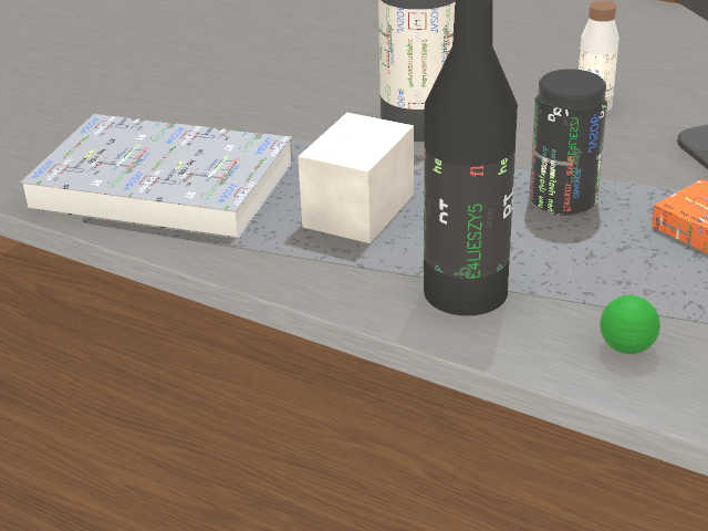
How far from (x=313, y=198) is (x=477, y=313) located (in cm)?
21.1

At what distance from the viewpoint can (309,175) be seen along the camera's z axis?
1.116 metres

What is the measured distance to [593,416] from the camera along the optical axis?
0.919m

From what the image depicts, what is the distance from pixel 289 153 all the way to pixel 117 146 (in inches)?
7.19

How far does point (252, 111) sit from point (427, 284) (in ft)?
1.441

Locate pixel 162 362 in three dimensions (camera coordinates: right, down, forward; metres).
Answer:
(-0.364, 0.184, 2.213)

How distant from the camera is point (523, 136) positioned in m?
1.305

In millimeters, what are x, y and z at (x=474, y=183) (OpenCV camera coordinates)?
(98, -67, 949)

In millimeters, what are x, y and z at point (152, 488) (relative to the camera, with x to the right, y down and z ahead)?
(-335, 369, 1932)

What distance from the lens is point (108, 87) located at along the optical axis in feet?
4.742

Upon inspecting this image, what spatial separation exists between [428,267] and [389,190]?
0.143 m

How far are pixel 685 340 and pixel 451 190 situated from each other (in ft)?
0.782

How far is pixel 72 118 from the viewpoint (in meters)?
1.376

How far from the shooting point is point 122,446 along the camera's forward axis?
202.0 cm

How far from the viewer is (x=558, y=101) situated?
1092 mm

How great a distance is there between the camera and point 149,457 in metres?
1.994

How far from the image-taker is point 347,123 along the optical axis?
3.820ft

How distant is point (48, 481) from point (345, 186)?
1080 millimetres
